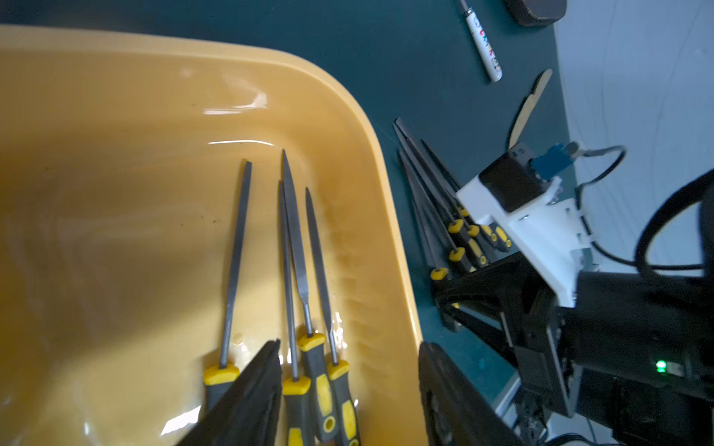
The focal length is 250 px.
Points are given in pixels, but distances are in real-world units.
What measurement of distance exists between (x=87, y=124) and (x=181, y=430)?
14.0 cm

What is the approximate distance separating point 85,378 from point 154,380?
2.5 cm

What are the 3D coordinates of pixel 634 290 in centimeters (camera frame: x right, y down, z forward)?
(15.8, 3.9, 14.1)

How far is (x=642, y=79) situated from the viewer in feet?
1.330

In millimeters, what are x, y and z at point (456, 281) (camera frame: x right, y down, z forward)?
(91, 53, 221)

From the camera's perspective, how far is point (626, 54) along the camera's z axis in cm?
41.1

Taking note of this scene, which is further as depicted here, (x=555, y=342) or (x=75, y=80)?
(x=555, y=342)

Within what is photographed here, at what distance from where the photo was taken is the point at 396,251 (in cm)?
12.7

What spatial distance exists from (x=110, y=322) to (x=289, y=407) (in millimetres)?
100

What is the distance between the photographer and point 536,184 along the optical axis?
0.138 m

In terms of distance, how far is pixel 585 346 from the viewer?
0.150m

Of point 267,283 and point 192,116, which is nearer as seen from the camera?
point 192,116

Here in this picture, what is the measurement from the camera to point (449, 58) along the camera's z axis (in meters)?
0.274

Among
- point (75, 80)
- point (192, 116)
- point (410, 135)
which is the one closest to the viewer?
point (75, 80)

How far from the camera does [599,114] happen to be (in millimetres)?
451

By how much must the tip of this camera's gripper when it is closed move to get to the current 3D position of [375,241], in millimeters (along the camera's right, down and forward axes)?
(11, -38, 42)

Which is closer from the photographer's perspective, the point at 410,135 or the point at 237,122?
the point at 237,122

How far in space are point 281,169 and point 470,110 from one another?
240 millimetres

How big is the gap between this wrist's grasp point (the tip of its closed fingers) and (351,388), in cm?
10.2

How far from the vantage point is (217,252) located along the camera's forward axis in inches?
5.44

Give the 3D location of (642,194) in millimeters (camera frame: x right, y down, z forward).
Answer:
(507, -37, 439)

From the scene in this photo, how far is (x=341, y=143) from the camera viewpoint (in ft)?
0.445

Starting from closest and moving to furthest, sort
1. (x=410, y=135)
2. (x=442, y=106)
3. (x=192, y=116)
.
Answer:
(x=192, y=116) < (x=410, y=135) < (x=442, y=106)

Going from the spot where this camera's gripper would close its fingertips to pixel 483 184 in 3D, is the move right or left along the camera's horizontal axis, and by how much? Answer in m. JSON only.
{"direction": "right", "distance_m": 0.081}

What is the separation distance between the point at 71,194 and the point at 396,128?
0.208m

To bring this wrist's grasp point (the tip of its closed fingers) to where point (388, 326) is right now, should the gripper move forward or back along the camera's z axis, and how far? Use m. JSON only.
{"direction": "forward", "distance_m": 0.050}

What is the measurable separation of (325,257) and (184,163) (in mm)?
96
